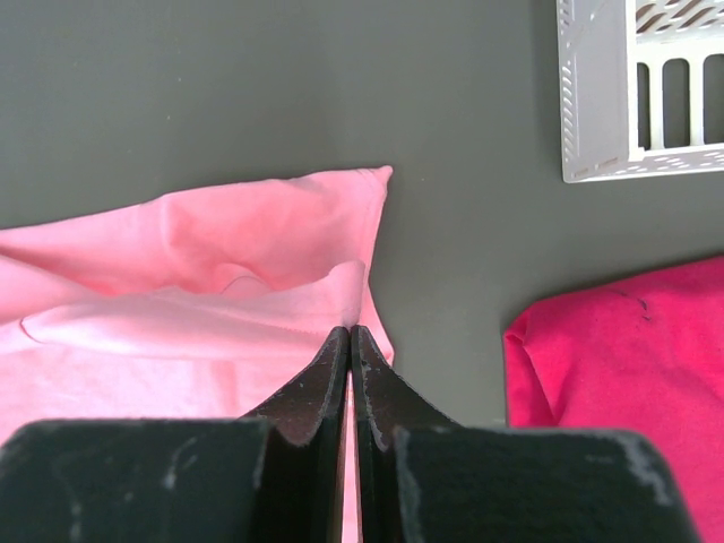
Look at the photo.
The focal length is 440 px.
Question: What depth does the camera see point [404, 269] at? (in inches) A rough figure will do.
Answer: about 12 in

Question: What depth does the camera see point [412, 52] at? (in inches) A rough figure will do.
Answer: about 12 in

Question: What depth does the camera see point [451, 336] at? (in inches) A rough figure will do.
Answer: about 12 in

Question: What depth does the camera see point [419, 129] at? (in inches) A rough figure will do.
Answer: about 12 in

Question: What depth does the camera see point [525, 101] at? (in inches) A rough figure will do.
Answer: about 11 in

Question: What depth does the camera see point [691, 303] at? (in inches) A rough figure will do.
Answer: about 10 in

